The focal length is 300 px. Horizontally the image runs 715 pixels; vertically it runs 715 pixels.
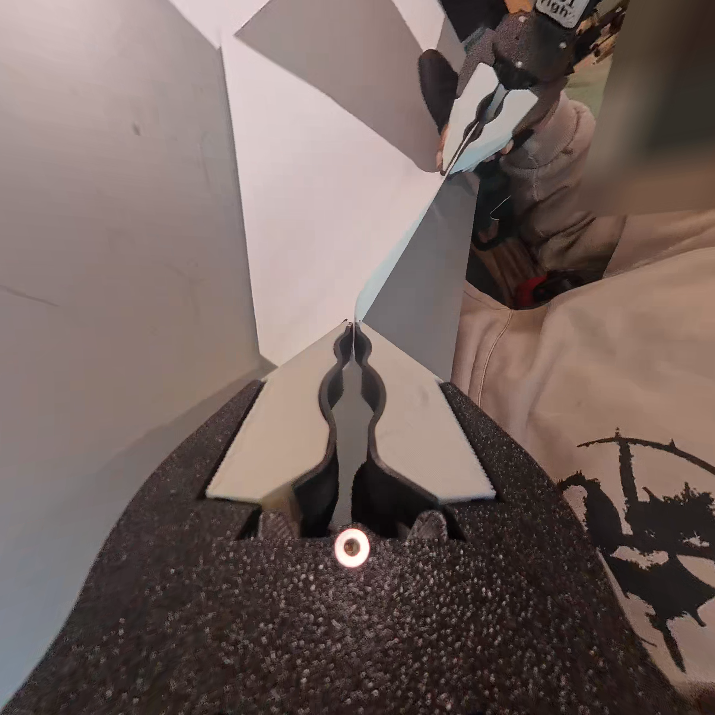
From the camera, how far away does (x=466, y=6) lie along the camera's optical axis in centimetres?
57.2

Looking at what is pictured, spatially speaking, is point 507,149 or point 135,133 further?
point 507,149

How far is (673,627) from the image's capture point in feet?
0.564

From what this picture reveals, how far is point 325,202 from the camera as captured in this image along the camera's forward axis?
0.215 metres

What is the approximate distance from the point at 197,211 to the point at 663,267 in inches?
14.96

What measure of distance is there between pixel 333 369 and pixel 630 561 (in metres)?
0.236

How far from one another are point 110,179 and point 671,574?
14.08 inches

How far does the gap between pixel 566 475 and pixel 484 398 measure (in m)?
0.089

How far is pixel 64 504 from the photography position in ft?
0.320

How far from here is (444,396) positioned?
9.2 cm

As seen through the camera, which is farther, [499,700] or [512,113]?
[512,113]

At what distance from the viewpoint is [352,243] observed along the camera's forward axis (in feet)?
0.739

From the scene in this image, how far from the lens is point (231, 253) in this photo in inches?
6.19

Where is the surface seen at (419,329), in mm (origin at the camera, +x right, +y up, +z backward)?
(53, 24, -260)

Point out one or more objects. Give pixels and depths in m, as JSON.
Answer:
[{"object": "grey table", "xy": [97, 232], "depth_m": 0.120}, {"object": "beige sweatshirt", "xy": [580, 348], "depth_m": 0.273}]

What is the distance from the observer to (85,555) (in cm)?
9.8

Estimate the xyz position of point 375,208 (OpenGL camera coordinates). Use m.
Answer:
(0.015, 0.128, -0.257)

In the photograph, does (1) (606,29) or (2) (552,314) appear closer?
(2) (552,314)
